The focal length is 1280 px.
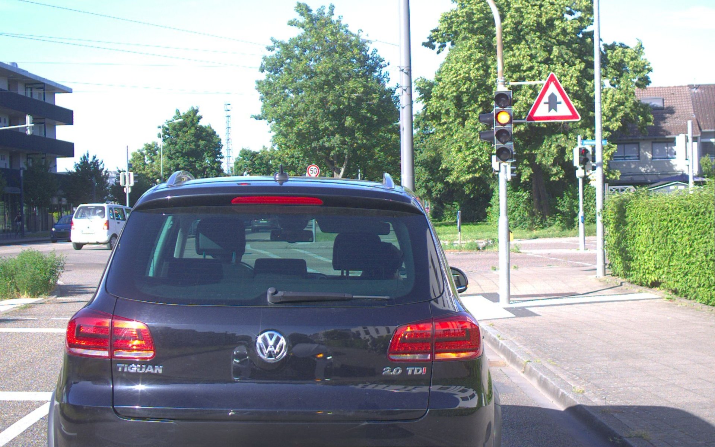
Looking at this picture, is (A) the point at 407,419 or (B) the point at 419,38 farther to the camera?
(B) the point at 419,38

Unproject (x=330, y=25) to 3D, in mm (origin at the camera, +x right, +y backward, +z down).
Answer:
(-1312, -67611, -10201)

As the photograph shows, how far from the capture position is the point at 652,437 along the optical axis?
7.94m

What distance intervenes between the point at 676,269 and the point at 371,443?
15.5 metres

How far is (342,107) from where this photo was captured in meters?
66.9

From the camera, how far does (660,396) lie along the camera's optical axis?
9.77 m

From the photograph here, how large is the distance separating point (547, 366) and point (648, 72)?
40.3 m

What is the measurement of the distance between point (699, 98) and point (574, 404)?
224 ft

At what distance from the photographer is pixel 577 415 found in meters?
9.63

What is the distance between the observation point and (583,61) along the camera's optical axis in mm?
49585

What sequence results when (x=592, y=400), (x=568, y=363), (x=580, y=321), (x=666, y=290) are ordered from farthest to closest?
(x=666, y=290) > (x=580, y=321) > (x=568, y=363) > (x=592, y=400)

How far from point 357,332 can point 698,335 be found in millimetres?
9861

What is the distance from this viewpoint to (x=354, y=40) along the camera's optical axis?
216ft

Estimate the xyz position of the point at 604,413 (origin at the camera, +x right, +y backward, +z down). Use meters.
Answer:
(1.78, -9.10, 1.38)

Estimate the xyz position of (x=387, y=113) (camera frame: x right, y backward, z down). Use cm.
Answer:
(170, -6802, -561)

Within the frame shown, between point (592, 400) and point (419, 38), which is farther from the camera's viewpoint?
point (419, 38)

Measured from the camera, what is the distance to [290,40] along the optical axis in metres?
68.9

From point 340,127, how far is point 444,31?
52.2 feet

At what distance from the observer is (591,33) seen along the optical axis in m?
53.0

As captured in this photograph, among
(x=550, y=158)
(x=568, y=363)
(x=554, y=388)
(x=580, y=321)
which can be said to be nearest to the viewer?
(x=554, y=388)

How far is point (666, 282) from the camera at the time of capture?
20.5 m

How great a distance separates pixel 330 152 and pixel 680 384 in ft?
194

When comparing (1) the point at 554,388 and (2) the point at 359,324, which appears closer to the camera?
(2) the point at 359,324
